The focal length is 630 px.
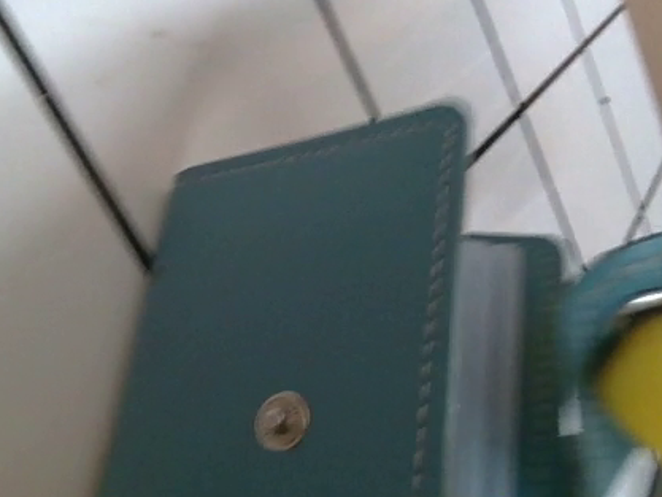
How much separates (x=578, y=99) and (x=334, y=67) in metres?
0.193

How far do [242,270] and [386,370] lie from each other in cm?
3.8

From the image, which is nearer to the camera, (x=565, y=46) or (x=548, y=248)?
(x=548, y=248)

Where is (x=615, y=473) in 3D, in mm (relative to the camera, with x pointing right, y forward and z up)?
(43, 98, -35)

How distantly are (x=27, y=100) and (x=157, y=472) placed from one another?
76mm

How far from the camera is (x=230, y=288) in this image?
0.116 meters

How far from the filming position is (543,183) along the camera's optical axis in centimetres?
29.2

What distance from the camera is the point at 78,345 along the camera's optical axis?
0.117 m

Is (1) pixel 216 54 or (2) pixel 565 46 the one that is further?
(2) pixel 565 46

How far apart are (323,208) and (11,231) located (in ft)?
0.191

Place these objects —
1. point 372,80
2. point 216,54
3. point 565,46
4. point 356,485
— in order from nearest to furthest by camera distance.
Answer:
point 356,485, point 216,54, point 372,80, point 565,46

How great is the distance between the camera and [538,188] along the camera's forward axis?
28.6 cm

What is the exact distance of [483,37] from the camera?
27.1 centimetres

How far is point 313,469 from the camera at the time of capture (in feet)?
0.299

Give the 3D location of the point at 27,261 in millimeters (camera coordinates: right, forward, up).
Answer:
(-57, 113, -2)

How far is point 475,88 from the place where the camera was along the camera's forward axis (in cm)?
25.9

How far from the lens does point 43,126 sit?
0.398ft

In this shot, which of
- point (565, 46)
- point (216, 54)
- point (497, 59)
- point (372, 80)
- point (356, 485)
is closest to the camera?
point (356, 485)

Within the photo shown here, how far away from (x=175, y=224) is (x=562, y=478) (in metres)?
0.088

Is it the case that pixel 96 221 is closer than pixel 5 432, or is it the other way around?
pixel 5 432

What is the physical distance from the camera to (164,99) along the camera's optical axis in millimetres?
145

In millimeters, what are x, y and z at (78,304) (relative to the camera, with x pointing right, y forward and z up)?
(-50, 119, -11)
